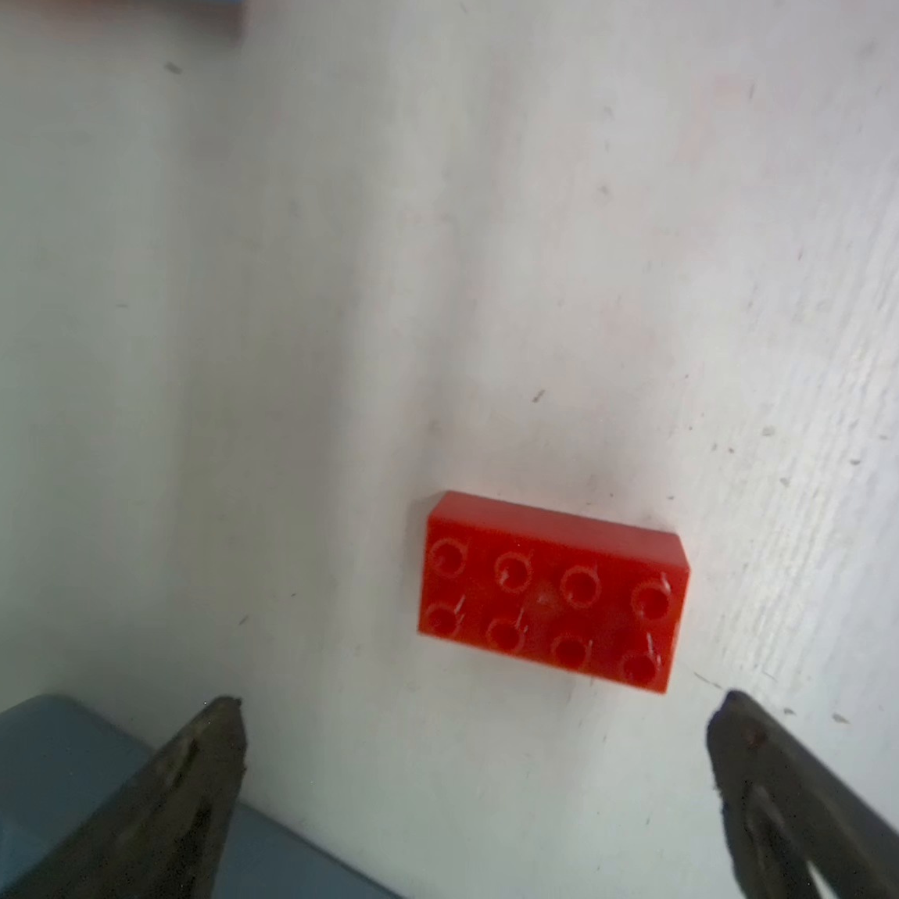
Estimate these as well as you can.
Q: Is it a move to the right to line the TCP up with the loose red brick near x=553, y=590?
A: Yes.
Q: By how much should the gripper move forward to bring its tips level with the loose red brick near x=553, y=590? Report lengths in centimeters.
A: Roughly 3.4 centimeters ahead of the tips.
